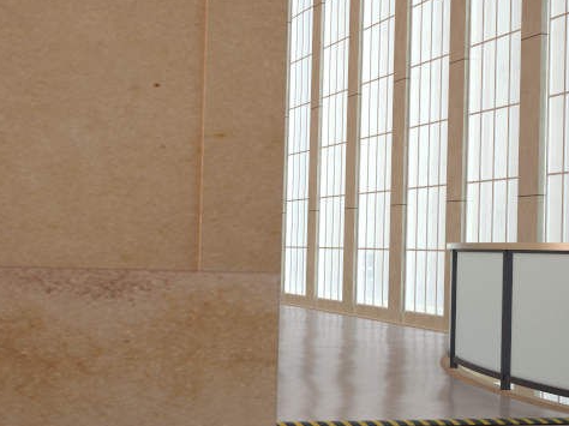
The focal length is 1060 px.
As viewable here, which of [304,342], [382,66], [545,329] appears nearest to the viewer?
[545,329]

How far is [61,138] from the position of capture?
653 cm

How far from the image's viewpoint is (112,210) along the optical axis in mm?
6631

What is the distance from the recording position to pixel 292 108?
127 feet

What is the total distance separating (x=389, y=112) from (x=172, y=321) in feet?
81.3

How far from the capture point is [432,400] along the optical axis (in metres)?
11.8

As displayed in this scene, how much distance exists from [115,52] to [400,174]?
2349 centimetres

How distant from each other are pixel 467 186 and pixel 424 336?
21.7 ft

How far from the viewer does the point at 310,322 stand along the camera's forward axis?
941 inches

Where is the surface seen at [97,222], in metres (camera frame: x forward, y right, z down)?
(6.60, -1.17, 0.06)

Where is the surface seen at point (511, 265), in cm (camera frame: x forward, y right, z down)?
(1285, 269, 63)

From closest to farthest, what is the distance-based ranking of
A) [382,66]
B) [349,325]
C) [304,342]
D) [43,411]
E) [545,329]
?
1. [43,411]
2. [545,329]
3. [304,342]
4. [349,325]
5. [382,66]

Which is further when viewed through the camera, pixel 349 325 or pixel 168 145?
pixel 349 325

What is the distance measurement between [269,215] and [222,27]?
1259mm

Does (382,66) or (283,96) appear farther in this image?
(382,66)

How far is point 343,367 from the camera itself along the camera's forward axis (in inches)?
582

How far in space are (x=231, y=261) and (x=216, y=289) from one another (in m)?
0.21

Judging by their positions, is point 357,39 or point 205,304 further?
point 357,39

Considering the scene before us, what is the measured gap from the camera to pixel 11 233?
6417 mm

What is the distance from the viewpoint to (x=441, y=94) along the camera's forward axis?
27.9m

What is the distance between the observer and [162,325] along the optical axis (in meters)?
6.69

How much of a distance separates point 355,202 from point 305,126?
563 cm

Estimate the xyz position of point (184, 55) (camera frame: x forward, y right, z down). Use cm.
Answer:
(681, -65, -101)
